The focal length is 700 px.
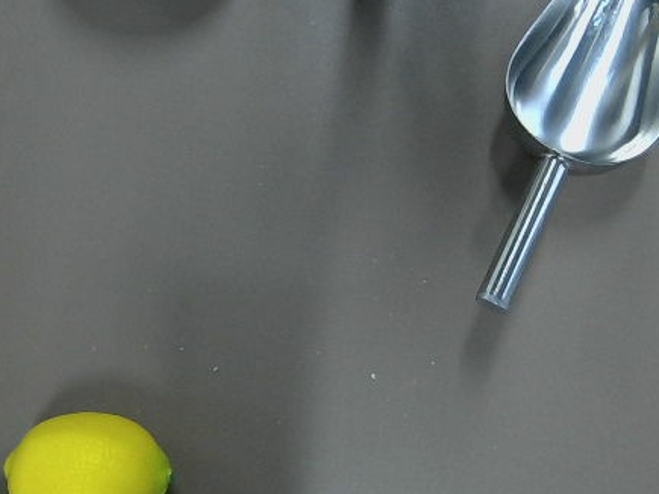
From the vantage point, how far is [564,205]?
438mm

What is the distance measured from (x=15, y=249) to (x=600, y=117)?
1.230 feet

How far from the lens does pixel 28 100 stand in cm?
46.2

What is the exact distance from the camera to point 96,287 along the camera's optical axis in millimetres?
445

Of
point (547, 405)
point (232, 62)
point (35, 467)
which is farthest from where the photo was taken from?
point (232, 62)

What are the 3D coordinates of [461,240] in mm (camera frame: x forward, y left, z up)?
(438, -82, 4)

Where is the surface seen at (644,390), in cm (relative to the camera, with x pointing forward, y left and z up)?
(42.3, -18.9, -8.6)

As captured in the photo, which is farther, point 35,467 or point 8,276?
point 8,276

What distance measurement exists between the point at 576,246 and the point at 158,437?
283 mm

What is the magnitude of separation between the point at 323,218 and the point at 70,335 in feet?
0.57

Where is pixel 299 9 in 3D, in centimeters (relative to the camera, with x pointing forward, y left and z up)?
(46.2, 2.0, 15.8)

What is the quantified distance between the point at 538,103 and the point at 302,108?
0.15 meters

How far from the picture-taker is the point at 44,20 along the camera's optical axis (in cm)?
46.9

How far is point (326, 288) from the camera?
17.26 inches

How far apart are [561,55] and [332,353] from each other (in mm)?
230

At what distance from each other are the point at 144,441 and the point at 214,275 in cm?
10.7

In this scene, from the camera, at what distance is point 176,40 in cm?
46.3

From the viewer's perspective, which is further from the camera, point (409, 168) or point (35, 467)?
point (409, 168)

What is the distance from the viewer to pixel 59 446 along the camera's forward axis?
1.245ft

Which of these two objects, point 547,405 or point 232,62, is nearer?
point 547,405

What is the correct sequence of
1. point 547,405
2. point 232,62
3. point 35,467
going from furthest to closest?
point 232,62, point 547,405, point 35,467

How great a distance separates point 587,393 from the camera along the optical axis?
1.391 ft

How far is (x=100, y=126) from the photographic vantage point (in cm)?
45.8
